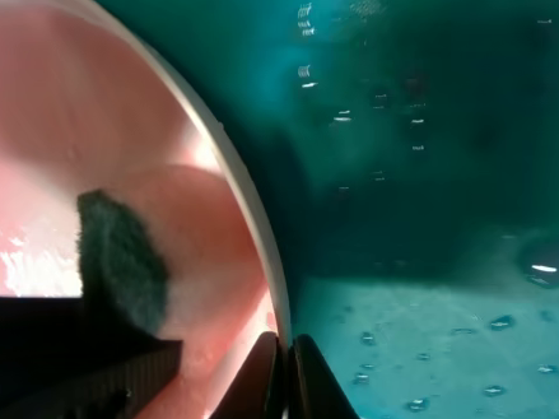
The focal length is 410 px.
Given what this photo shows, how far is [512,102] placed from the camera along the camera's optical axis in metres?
0.078

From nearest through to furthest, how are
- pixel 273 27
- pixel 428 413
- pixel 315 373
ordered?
pixel 315 373 → pixel 273 27 → pixel 428 413

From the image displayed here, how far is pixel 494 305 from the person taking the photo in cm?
9.6

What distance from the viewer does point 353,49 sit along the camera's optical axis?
8.7 cm

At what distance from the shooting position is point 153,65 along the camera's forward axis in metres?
0.105

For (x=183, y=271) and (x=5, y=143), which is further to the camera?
(x=5, y=143)

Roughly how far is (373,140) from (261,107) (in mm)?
29

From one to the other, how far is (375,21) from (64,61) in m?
0.085

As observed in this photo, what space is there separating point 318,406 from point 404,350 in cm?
5.9

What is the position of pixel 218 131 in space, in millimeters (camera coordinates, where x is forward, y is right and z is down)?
(106, -16, -20)

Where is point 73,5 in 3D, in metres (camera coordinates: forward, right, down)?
(0.107, -0.054, -0.053)

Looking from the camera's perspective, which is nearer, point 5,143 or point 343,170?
point 343,170

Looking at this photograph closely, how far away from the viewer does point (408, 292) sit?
104 millimetres

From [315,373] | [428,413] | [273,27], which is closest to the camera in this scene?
[315,373]

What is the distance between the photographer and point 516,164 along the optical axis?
8.2 centimetres

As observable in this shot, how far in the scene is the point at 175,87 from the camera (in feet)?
0.341

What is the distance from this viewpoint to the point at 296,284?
0.116 m

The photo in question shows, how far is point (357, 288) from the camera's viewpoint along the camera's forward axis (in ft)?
0.360

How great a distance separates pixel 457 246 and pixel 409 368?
0.040m

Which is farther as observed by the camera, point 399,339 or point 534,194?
point 399,339

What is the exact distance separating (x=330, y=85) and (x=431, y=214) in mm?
37

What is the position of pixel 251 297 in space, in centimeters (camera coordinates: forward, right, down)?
(11.1, -0.7, 2.3)
